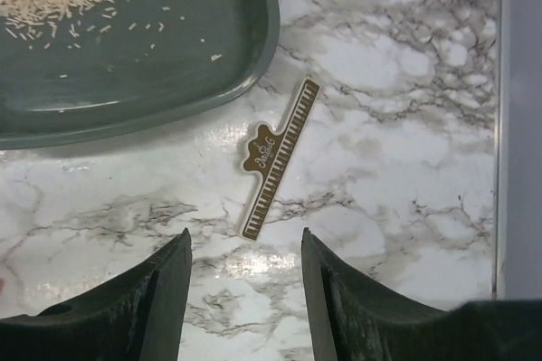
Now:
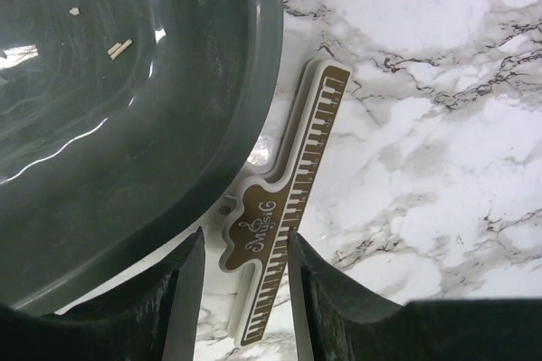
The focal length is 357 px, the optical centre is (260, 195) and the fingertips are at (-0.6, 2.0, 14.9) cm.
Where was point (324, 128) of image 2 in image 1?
[304, 110]
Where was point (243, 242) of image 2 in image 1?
[254, 156]
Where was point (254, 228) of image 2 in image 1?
[261, 150]
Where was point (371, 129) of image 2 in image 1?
[333, 122]
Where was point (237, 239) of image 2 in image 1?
[251, 151]
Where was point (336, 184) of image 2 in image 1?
[311, 149]
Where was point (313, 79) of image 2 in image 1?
[300, 84]
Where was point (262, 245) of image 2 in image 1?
[264, 165]
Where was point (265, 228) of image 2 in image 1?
[267, 154]
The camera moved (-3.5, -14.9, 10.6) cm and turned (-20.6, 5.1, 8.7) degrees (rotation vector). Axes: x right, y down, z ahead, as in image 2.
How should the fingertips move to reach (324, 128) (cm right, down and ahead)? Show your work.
In image 1: (304, 110)
Lens distortion: small
Corrected for the turn = (304, 110) rotated by (20.6, -5.1, -8.7) degrees = (250, -49)
Parallax in y = -49 - 128 = -177 px
Pixels from centre = -49 - 195 = -244 px
Depth = (focal length * move down - pixels from centre * move ahead) / parallax = (357 * (-14.9) - (-244) * 10.6) / (-177) = (-5319.3 - (-2586.4)) / (-177) = -2732.9 / (-177) = 15.4 cm
Right of the camera = (x - centre x) * depth / focal length = (324 - 260) * 15.4 / 357 = 2.8 cm
Down from the camera = (y - centre y) * depth / focal length = (128 - 195) * 15.4 / 357 = -2.9 cm
From the fingertips = (right, down, depth) - fingertips = (2.8, -2.9, 15.4) - (-0.6, 2.0, 14.9) = (3.4, -4.9, 0.5) cm
If I closed now, would that point be between the fingertips? no
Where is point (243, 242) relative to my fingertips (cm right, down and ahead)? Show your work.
In image 1: (254, 156)
Lens distortion: small
Corrected for the turn = (254, 156) rotated by (20.6, -5.1, -8.7) degrees = (202, 18)
Parallax in y = 18 - 242 = -224 px
Pixels from centre = 18 - 195 = -177 px
Depth = (focal length * move down - pixels from centre * move ahead) / parallax = (357 * (-14.9) - (-177) * 10.6) / (-224) = (-5319.3 - (-1876.2)) / (-224) = -3443.1 / (-224) = 15.4 cm
Right of the camera = (x - centre x) * depth / focal length = (243 - 260) * 15.4 / 357 = -0.7 cm
Down from the camera = (y - centre y) * depth / focal length = (242 - 195) * 15.4 / 357 = 2.0 cm
From the fingertips = (right, down, depth) - fingertips = (-0.7, 2.0, 15.4) - (-0.6, 2.0, 14.9) = (-0.1, 0.0, 0.5) cm
If I closed now, would that point be between the fingertips? yes
